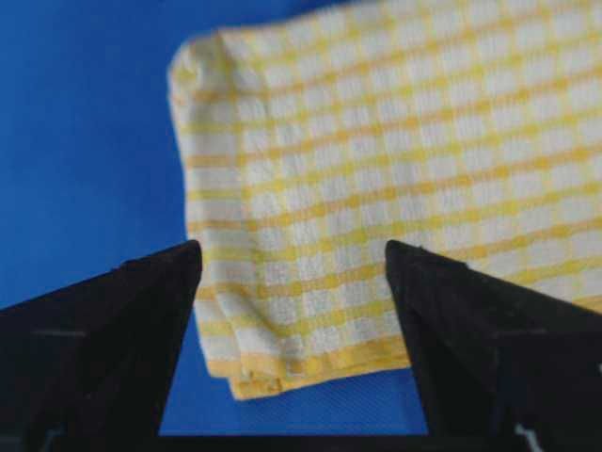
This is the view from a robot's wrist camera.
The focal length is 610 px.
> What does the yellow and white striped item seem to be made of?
soft fabric
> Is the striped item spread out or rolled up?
spread out, slightly wrinkled
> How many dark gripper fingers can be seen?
two
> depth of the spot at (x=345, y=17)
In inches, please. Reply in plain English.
The camera is 9.5 inches from the spot at (x=345, y=17).
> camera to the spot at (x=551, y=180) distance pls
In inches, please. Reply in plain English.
8.4 inches, roughly.
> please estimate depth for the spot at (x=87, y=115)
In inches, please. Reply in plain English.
10.8 inches.
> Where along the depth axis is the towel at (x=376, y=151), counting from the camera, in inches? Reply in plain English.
Its depth is about 9.1 inches.
